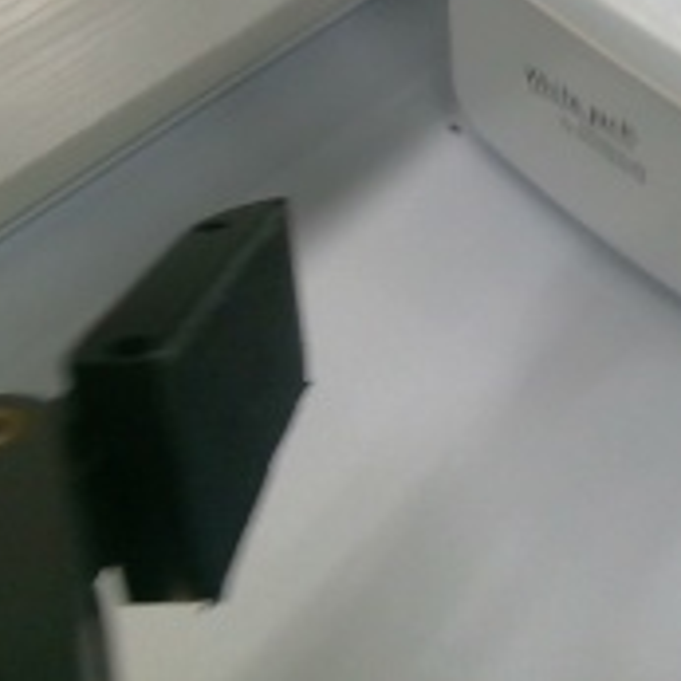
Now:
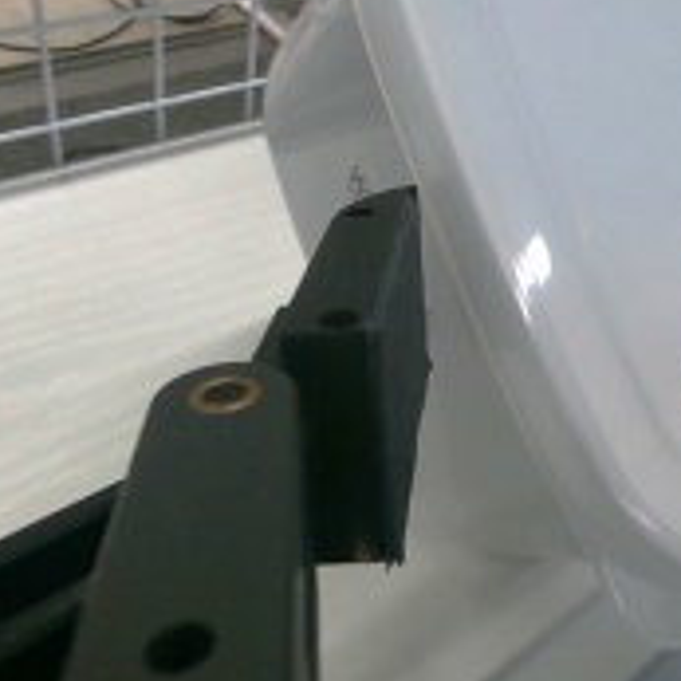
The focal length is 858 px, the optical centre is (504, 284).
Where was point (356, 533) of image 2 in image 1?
on the gripper
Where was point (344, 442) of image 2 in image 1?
on the gripper
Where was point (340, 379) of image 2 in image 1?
on the gripper
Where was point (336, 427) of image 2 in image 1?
on the gripper
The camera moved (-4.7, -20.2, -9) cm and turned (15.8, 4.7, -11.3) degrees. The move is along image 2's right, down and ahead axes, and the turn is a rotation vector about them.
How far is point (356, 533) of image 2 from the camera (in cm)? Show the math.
In image 1: it moves with the camera, so can't triangulate
Depth by eye ≈ 7.9 cm
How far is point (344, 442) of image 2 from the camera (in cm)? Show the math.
In image 1: it moves with the camera, so can't triangulate
Depth by eye ≈ 7.7 cm
